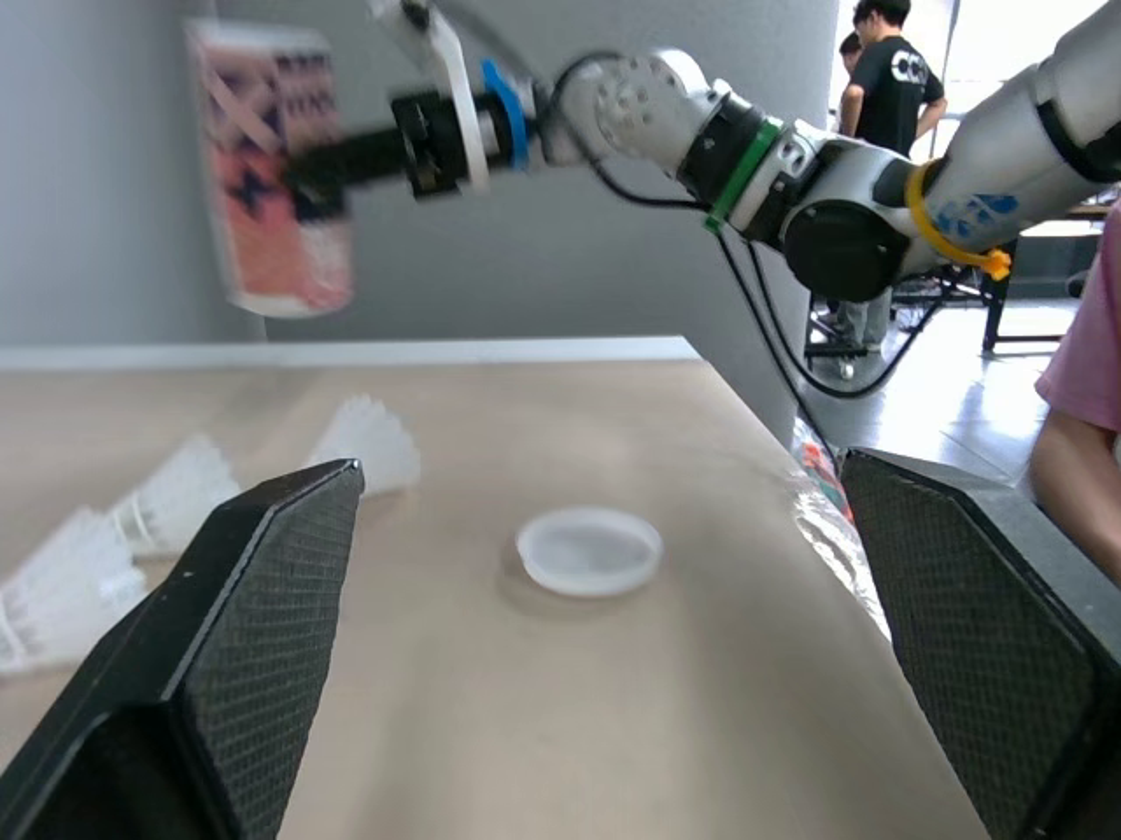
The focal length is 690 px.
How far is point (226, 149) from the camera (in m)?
0.37
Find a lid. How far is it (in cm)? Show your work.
Pixel: (589, 548)
Edge pixels: (517, 552), (662, 552)
Apparent span = 662 − 517 = 145 px
Physical span ≈ 7.1 cm
Distance = focal length × physical span ÷ apparent span = 690 × 7.1 ÷ 145 = 33.8 cm
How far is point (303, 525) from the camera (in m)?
0.08
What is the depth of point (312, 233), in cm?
39.9
